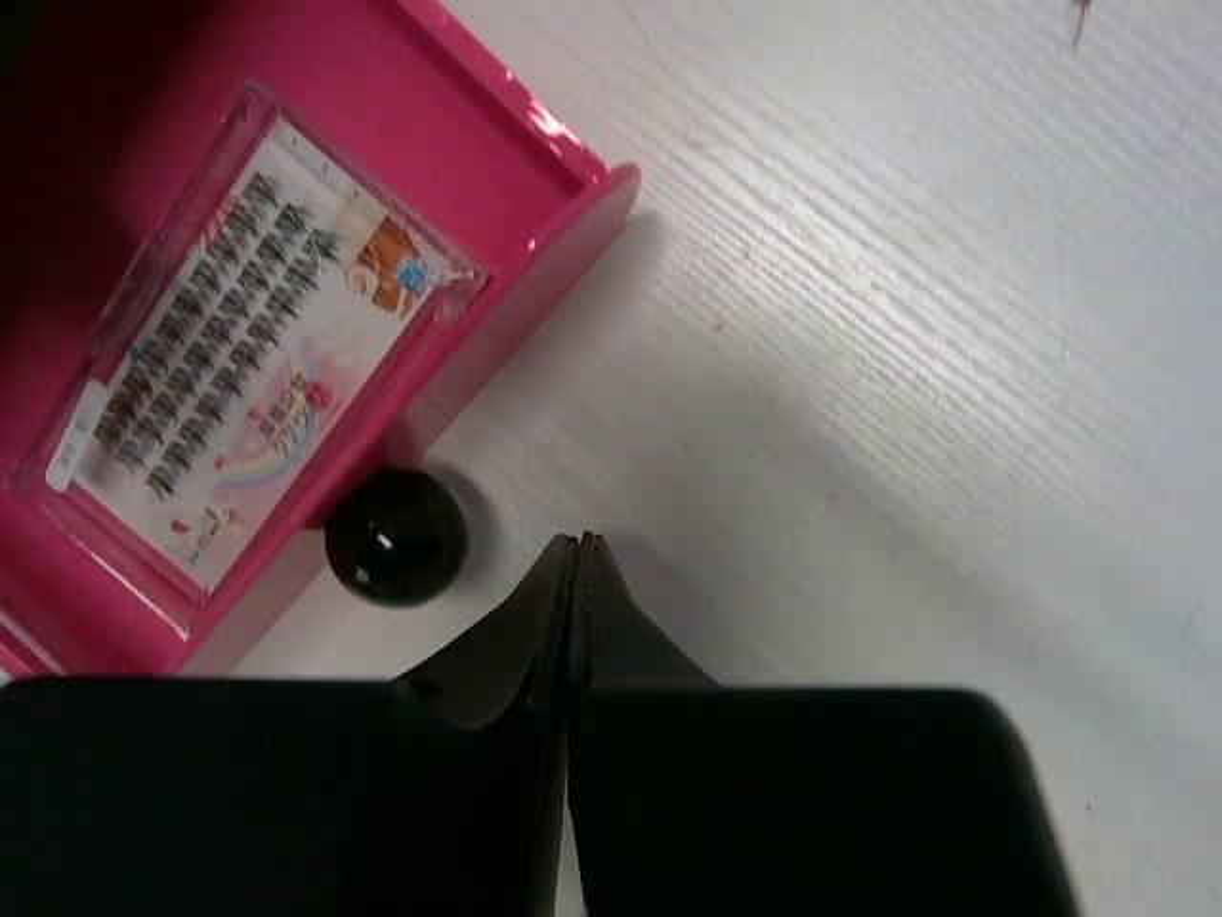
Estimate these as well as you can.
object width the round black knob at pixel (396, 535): 0.029 metres.
